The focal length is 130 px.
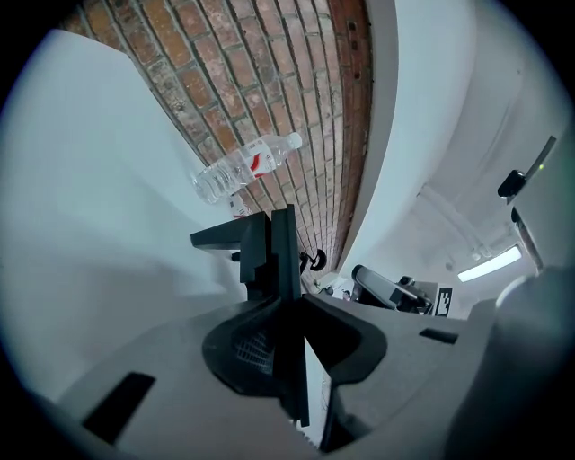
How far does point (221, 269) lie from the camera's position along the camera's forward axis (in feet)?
0.59

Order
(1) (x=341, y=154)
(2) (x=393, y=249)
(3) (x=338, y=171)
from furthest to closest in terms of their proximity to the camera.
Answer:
(2) (x=393, y=249), (3) (x=338, y=171), (1) (x=341, y=154)

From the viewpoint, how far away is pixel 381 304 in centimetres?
15.1

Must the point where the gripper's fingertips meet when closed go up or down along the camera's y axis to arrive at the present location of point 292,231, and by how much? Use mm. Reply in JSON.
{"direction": "up", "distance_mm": 51}

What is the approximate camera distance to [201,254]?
154 mm

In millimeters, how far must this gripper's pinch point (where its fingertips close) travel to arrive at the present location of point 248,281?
45

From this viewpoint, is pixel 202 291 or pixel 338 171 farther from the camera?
pixel 338 171

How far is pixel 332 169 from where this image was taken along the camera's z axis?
0.63m

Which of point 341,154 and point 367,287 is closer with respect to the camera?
point 367,287

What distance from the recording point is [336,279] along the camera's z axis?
9.546 ft

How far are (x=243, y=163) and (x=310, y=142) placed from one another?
1.202ft

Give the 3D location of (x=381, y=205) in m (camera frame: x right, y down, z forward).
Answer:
(0.735, -0.184, 0.953)

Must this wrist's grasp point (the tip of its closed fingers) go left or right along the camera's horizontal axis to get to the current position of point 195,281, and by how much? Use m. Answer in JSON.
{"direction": "left", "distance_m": 0.105}

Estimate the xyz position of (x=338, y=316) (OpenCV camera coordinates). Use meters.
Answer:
(0.027, 0.049, 0.065)

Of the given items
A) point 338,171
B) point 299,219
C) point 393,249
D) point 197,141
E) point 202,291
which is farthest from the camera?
point 393,249

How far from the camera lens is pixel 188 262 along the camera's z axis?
0.12 metres

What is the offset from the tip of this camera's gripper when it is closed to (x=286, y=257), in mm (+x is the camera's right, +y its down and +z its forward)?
(-10, -30, -4)

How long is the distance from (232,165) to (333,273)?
3148 millimetres

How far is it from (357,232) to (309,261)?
1.701 feet

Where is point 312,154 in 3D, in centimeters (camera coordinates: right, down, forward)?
(9.6, -30.4, 51.7)

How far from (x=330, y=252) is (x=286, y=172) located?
141.7 centimetres

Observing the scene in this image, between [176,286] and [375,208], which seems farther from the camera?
[375,208]

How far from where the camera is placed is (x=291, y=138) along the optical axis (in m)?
0.24

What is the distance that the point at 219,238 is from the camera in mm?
130

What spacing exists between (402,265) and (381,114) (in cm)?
280.9

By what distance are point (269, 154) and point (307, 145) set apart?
329mm

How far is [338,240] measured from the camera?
1.49 meters
